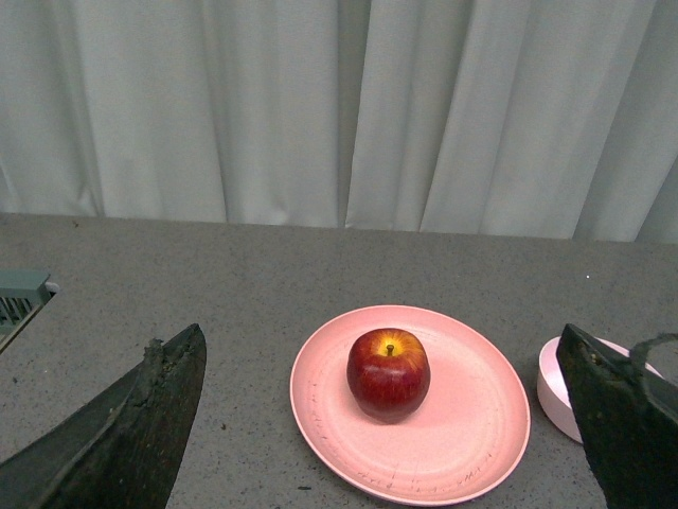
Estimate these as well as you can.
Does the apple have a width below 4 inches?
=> Yep.
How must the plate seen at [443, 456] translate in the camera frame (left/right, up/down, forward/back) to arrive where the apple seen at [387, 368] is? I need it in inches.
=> 2.0 inches left, 3.2 inches up and 0.3 inches back.
